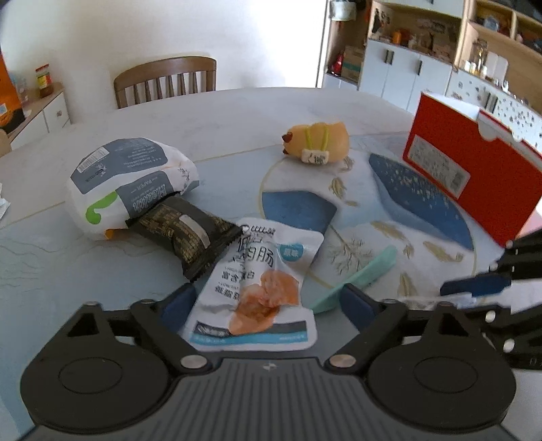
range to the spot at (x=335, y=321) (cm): 15.3
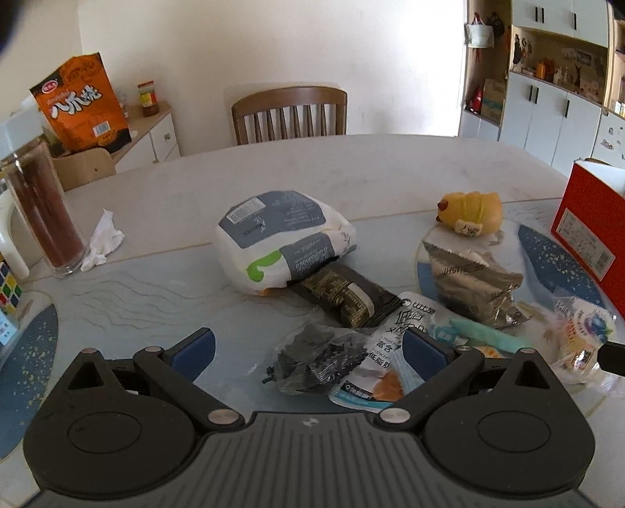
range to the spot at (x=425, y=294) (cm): 23.8
